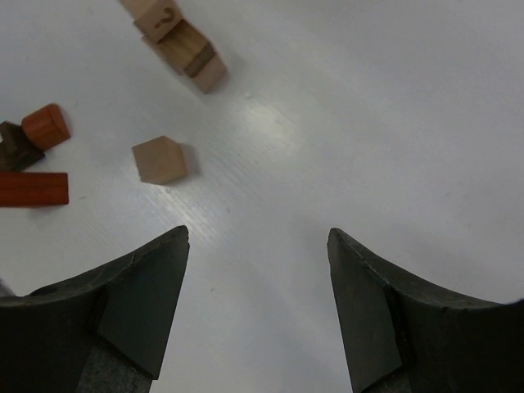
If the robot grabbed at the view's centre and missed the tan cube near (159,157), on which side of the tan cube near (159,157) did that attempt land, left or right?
right
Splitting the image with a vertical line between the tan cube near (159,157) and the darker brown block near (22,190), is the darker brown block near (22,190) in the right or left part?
left
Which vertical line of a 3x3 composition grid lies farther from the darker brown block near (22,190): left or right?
right
